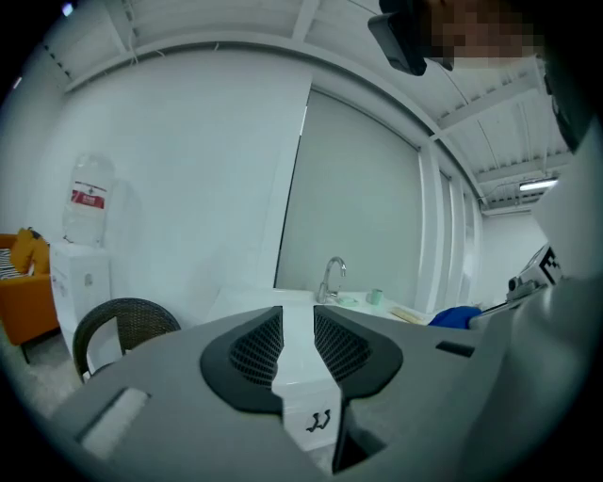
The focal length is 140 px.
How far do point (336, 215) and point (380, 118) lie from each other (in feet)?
4.496

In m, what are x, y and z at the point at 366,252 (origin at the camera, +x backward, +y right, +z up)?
(-1.095, 0.532, -0.123)

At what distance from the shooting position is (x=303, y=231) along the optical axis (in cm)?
95.0

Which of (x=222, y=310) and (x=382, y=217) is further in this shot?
(x=382, y=217)

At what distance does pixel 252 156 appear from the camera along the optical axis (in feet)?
2.351

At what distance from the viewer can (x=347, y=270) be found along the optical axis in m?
1.035

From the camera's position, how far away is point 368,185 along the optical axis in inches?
44.61

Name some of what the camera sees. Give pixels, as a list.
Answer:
- water dispenser (81,274)

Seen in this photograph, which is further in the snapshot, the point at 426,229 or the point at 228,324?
the point at 426,229

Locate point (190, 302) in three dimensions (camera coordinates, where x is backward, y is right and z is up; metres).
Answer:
(-0.604, -0.583, -0.346)

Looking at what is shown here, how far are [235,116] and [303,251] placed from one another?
1.004 m

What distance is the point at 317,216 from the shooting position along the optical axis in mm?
982

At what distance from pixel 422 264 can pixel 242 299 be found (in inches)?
71.81

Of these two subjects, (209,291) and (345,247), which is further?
(345,247)

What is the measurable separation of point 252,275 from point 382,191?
1.271 metres

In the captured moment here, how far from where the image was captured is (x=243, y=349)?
6.2 centimetres

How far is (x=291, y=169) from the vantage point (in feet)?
2.550

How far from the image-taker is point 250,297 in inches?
23.39
